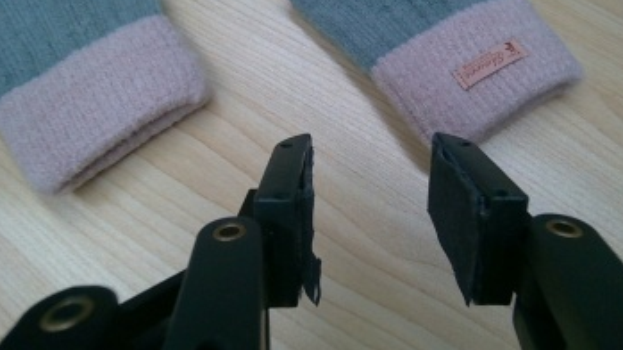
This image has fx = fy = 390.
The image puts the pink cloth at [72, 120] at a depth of 16.5 cm.
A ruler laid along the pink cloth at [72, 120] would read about 8.3 cm.
